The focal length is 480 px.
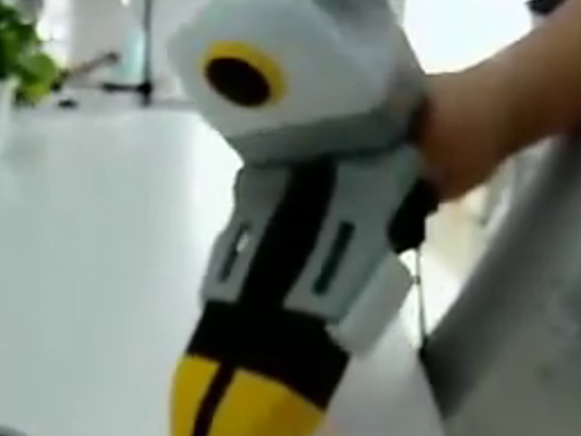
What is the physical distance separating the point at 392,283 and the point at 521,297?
14.1 centimetres

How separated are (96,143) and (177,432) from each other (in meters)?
0.817

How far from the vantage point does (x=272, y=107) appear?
0.506 ft

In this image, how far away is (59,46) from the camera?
4184mm

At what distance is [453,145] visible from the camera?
19.5cm

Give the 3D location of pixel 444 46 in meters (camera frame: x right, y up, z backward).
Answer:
(1.825, 1.936, -5.043)

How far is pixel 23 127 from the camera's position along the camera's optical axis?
1.049 m

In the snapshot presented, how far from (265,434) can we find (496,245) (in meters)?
0.191

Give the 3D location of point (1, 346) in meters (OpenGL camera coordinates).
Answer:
(-0.140, -0.062, -0.198)

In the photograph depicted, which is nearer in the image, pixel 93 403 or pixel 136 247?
pixel 93 403

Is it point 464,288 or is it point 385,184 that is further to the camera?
point 464,288

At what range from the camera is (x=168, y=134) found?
3.428ft

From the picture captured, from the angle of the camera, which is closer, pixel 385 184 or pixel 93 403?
pixel 385 184

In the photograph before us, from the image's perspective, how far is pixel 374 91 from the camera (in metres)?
0.141

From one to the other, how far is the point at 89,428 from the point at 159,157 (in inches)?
24.95

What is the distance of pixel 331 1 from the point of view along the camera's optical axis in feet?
0.457

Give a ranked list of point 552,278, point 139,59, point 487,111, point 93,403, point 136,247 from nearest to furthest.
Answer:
1. point 93,403
2. point 487,111
3. point 552,278
4. point 136,247
5. point 139,59

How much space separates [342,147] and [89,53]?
5376mm

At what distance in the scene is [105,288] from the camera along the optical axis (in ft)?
0.920

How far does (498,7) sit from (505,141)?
229.49 inches

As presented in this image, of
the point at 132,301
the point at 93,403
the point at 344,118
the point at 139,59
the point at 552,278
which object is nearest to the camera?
the point at 344,118

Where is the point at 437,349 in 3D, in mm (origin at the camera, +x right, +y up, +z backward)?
(90, -73, -270)

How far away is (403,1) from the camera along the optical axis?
4.963 m
